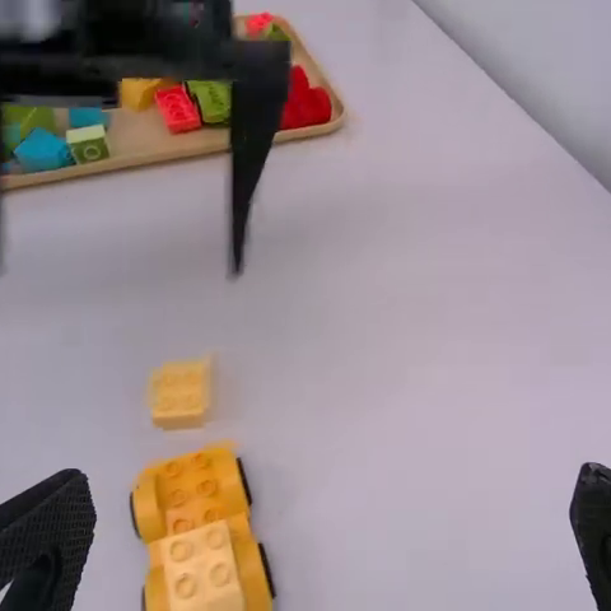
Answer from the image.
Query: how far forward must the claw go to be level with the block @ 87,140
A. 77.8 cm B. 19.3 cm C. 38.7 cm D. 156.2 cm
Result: C
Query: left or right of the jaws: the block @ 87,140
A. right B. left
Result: B
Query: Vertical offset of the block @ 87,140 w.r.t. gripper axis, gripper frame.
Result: up: 1.8 cm
